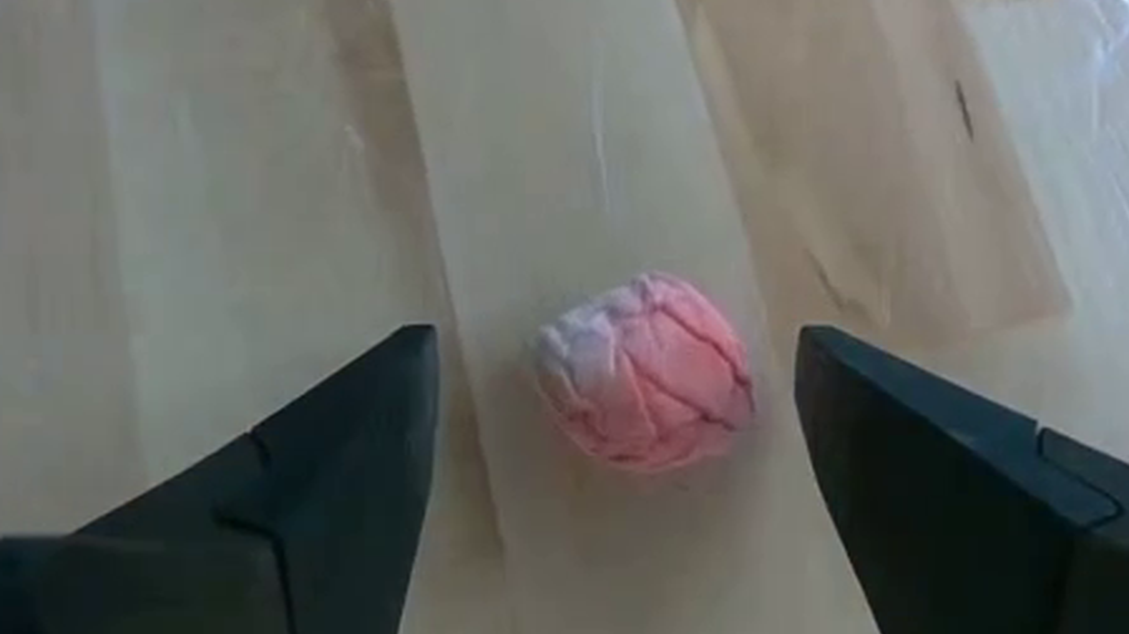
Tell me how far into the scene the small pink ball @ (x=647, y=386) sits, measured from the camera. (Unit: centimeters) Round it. approximately 10 centimetres
